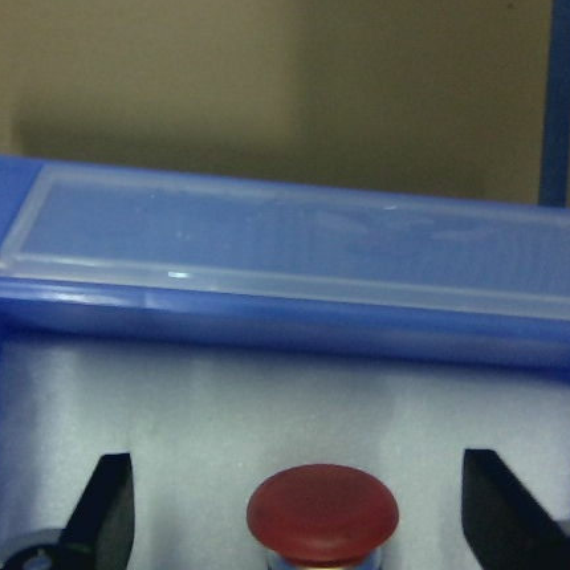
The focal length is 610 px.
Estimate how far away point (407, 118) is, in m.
0.205
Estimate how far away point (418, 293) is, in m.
0.141
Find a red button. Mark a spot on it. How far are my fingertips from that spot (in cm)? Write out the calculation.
Where the fingertips would meet: pixel (293, 474), depth: about 16.0 cm
Red button: pixel (324, 516), depth: about 14.9 cm
Ahead = object depth - fingertip depth = 14.9 - 16.0 = -1.1 cm
Right of the fingertips: about 0.6 cm
Down from the fingertips: about 0.6 cm
Total distance = sqrt(ahead^2 + right^2 + down^2) = sqrt((-1.1)^2 + 0.6^2 + 0.6^2) = 1.4 cm
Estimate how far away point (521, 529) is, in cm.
11.5
